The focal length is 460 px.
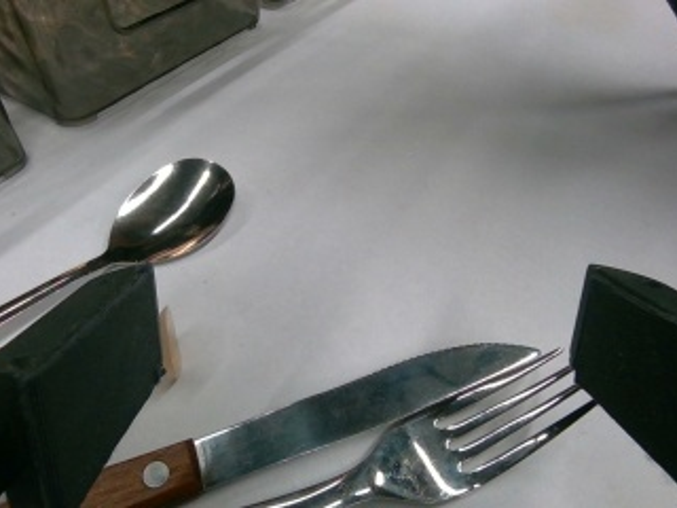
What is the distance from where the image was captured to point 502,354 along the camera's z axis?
145 millimetres

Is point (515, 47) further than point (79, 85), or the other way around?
point (515, 47)

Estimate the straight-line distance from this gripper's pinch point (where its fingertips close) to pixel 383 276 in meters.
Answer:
0.056

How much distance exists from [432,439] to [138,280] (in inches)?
3.49

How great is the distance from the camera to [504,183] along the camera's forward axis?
0.700 ft

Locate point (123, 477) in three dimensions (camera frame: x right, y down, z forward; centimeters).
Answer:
(-5.2, 5.4, 10.9)

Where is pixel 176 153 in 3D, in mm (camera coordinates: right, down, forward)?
(-71, -44, 200)

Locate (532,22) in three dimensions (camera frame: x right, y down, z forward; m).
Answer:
(0.144, -0.173, 0.344)

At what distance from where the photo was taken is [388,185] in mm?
203

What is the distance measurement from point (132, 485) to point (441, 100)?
0.230 m

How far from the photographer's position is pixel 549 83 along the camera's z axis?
0.928 feet

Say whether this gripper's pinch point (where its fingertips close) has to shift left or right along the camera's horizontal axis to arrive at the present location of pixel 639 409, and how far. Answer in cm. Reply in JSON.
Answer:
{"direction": "right", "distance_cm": 3.3}

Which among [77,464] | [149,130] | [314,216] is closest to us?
[77,464]

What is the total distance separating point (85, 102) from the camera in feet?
0.662

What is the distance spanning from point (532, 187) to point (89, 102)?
205mm

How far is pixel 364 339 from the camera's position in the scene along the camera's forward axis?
0.493ft

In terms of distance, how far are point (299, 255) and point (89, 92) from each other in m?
0.125

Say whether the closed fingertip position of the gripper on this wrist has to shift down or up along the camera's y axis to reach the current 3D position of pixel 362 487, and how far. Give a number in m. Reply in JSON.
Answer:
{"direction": "down", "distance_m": 0.052}

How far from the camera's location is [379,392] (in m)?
0.133

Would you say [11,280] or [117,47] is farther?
[117,47]

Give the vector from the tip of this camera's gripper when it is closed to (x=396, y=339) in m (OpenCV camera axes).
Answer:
(0.013, 0.021, 0.038)

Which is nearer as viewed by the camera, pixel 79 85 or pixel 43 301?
pixel 43 301

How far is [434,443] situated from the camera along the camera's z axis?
12.6cm

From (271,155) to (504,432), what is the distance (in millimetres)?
144

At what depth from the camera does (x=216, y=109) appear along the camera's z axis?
0.226 metres

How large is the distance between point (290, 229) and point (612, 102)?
22.1 cm

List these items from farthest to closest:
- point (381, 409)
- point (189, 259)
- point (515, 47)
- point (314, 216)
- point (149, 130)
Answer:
point (515, 47) → point (149, 130) → point (314, 216) → point (189, 259) → point (381, 409)
